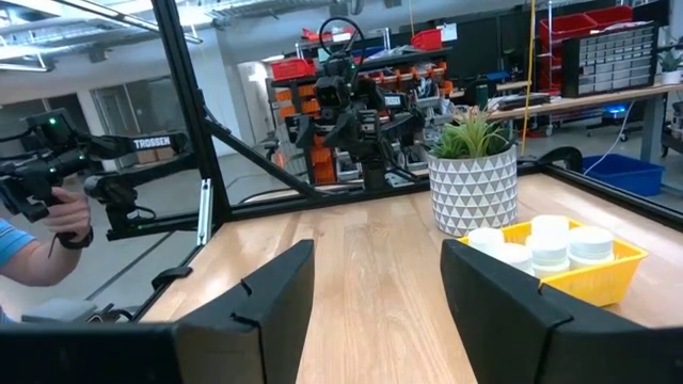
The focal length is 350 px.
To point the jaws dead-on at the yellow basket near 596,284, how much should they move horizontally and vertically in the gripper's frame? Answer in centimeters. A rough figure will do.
right: 22 cm; down: 13 cm
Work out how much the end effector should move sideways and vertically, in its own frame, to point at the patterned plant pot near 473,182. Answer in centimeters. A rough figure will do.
right: 17 cm; down: 10 cm
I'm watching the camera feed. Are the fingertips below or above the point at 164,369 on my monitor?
above
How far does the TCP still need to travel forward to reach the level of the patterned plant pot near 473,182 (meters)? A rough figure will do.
0.38 m
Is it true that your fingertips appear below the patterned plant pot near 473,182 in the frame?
yes
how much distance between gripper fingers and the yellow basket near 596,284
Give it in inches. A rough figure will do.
12 in
